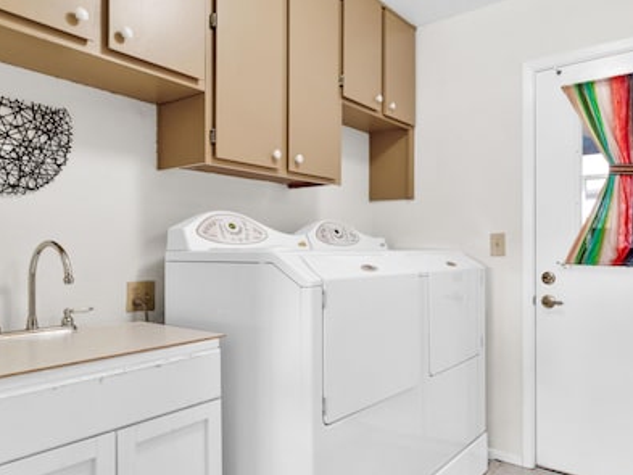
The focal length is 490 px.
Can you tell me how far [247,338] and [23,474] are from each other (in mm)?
719

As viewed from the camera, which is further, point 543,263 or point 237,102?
point 543,263

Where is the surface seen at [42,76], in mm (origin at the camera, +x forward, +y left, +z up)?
(1745, 945, 553)

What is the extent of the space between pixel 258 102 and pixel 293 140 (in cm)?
25

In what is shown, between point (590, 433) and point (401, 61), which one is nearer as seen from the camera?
point (590, 433)

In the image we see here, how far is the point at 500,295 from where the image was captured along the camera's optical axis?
2694 millimetres

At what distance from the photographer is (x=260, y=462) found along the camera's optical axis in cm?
157

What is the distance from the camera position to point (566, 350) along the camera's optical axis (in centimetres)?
251

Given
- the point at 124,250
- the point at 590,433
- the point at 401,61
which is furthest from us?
the point at 401,61

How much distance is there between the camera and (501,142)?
272 centimetres

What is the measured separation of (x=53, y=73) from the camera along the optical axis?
1.74 meters

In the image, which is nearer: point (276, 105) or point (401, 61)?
point (276, 105)

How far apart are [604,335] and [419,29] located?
6.71ft

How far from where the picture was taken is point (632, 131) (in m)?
2.35

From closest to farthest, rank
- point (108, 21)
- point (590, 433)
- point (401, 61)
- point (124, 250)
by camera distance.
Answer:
1. point (108, 21)
2. point (124, 250)
3. point (590, 433)
4. point (401, 61)

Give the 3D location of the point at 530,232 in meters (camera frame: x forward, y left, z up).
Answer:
(2.61, -1.14, 0.02)

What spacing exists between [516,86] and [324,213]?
1241 mm

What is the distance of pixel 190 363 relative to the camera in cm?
143

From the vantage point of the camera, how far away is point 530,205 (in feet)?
8.57

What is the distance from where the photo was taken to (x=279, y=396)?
152cm

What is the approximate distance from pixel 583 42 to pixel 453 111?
2.34 ft

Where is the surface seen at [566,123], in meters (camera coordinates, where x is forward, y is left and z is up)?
(2.55, -1.28, 0.58)

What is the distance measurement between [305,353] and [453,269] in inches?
43.5
